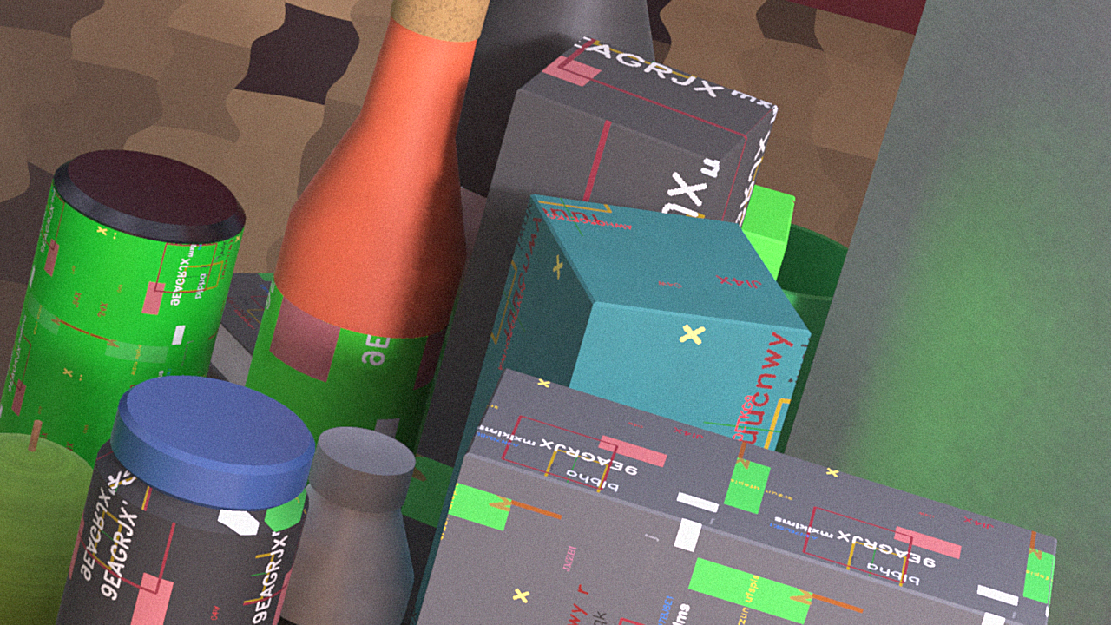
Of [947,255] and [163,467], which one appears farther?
[947,255]

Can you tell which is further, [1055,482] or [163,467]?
[1055,482]

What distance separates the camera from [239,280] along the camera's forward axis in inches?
65.47

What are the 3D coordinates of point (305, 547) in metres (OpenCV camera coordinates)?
(-0.075, 0.070, 1.303)

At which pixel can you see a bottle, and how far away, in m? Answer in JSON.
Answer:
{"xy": [353, 534], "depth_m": 1.301}

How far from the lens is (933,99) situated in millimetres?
1455

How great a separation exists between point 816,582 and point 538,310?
6.63 inches

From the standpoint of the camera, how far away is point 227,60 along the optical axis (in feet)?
6.326

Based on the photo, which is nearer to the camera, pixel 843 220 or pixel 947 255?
pixel 947 255

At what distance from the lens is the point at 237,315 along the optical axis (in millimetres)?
1633

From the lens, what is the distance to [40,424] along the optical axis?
1.385 metres

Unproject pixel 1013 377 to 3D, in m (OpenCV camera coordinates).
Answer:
(0.148, 0.021, 1.403)

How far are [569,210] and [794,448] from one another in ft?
0.778

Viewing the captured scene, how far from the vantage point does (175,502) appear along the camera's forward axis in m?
1.237

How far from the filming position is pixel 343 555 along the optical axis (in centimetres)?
130.1

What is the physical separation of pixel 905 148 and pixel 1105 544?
0.593 ft

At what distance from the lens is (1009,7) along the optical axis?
1.417m

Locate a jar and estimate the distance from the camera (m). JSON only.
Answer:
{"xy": [191, 509], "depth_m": 1.236}

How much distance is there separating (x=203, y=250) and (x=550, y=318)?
191mm
